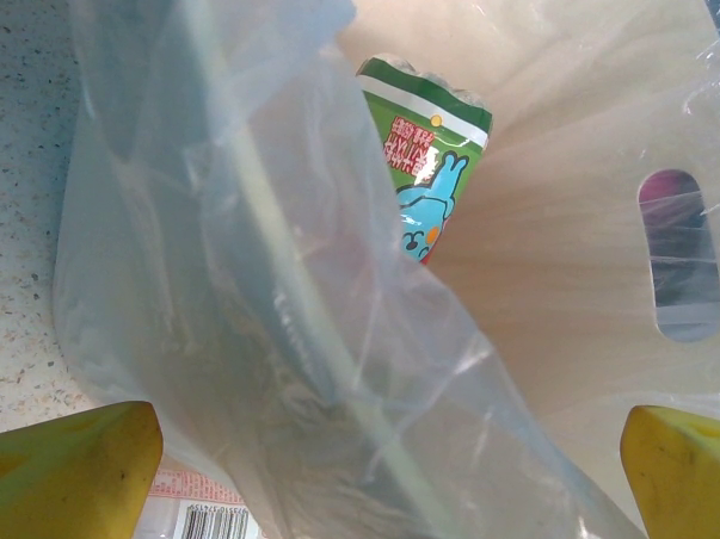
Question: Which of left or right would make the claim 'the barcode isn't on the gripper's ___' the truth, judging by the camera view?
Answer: right

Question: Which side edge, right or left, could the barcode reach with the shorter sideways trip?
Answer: left

